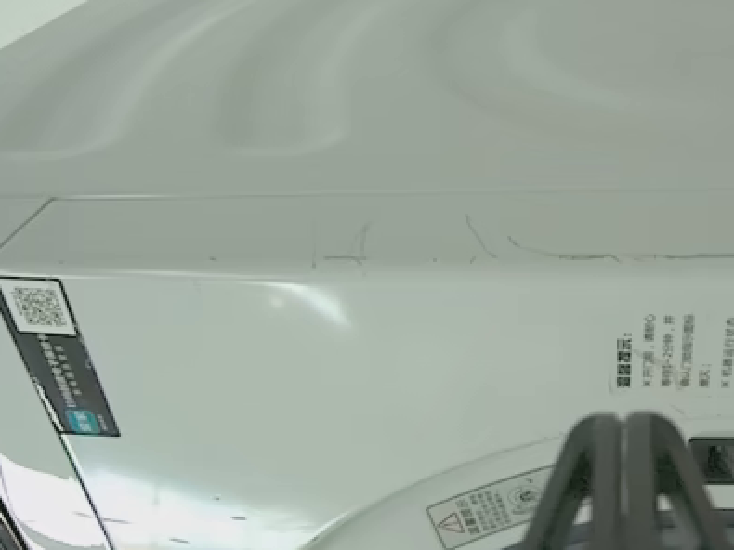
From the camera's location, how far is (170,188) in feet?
1.196

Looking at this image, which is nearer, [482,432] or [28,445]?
[482,432]

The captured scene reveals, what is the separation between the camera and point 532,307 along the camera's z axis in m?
0.293

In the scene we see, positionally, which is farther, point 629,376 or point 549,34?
point 549,34

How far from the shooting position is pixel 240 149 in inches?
15.36

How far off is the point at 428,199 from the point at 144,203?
0.330 feet

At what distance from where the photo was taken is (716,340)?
0.283 meters

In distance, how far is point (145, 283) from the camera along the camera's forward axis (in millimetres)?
321

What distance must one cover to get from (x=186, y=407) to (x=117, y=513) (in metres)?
0.069

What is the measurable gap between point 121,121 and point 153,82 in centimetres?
5.1

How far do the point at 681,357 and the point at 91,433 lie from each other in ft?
0.704

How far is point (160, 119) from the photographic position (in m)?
0.427

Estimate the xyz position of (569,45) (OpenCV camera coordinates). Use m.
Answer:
(0.106, -0.122, 0.490)

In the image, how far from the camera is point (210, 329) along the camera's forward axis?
0.325 metres

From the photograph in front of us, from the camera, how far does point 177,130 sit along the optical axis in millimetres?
414

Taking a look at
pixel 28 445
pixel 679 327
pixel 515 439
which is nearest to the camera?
pixel 679 327

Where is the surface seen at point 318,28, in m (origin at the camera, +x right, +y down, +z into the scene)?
(-0.023, -0.134, 0.545)

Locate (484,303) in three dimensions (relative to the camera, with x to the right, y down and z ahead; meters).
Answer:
(0.037, 0.009, 0.296)

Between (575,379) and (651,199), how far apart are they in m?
0.069

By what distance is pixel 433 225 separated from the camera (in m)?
0.317

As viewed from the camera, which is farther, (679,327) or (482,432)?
(482,432)

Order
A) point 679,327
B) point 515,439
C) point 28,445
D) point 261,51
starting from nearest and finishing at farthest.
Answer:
point 679,327
point 515,439
point 28,445
point 261,51

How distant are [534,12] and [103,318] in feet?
1.116
